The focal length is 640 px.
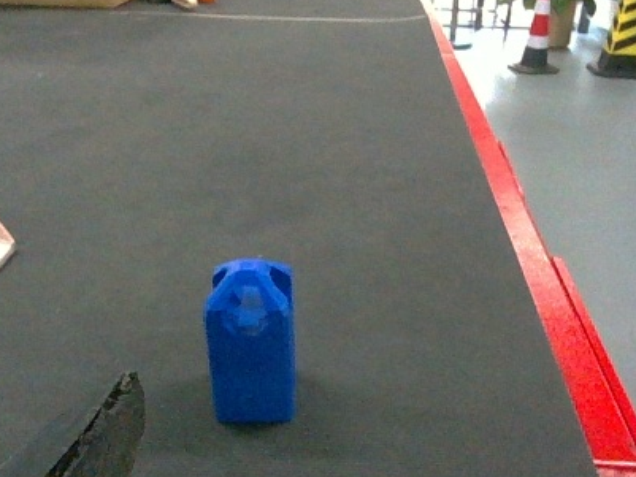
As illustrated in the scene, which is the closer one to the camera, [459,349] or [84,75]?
[459,349]

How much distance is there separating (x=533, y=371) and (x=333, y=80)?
701 mm

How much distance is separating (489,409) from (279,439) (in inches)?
4.95

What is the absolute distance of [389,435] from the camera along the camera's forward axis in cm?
36.2

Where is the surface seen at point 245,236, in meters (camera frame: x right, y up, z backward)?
(-0.064, 0.001, -0.569)

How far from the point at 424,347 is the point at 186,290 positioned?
18.7cm

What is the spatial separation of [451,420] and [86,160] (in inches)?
21.08

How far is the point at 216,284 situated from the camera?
359 mm

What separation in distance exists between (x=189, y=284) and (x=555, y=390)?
27.9 cm

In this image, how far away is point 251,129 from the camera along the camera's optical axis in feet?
2.695

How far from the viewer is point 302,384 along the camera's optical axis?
15.68 inches

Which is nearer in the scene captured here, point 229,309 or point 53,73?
point 229,309

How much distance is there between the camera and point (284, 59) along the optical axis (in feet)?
3.631

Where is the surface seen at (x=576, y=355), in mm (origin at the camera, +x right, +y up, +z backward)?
(174, -79, -419)

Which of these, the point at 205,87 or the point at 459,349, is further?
the point at 205,87

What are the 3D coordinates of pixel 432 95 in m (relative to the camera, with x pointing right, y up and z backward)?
(0.171, 0.213, -0.940)

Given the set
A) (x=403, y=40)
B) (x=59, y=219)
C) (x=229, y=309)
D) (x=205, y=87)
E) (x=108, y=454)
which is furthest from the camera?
(x=403, y=40)

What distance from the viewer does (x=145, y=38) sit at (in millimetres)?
1233

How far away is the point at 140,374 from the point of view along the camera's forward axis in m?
0.408

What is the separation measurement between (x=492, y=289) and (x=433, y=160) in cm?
26.9

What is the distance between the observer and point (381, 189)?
660 millimetres

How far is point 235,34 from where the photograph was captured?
1270 millimetres

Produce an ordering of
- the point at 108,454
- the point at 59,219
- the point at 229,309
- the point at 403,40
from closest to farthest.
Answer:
the point at 108,454
the point at 229,309
the point at 59,219
the point at 403,40
